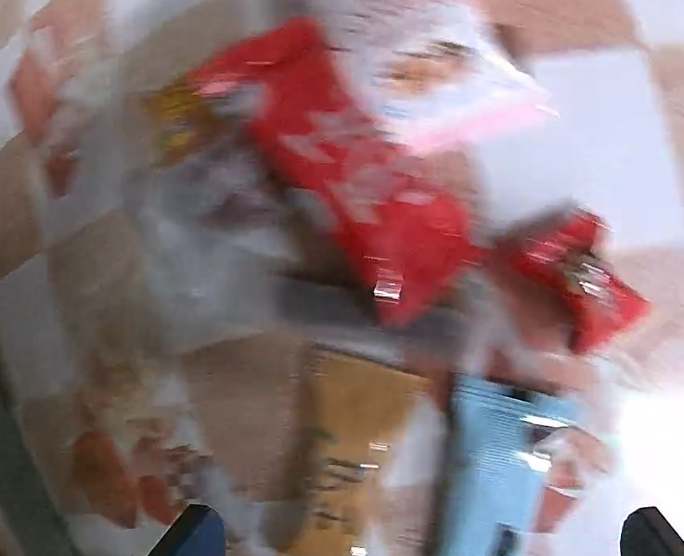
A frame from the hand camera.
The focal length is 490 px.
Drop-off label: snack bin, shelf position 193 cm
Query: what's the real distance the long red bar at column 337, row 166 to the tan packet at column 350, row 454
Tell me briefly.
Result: Roughly 0.121 m.
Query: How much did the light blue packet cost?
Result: The photo doesn't show a price I can read, so I can't tell.
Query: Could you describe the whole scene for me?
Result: Several wrapped packets in different colours lie on a checked surface with printed patterns on it. The picture is blurred, and two dark tips poke in at the bottom edge.
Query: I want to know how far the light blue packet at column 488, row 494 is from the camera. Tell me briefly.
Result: Approximately 0.180 m.
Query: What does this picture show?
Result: It is a blurry view from above of assorted colourful packets scattered on a patterned, checked surface.
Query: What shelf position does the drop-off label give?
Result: 193 cm
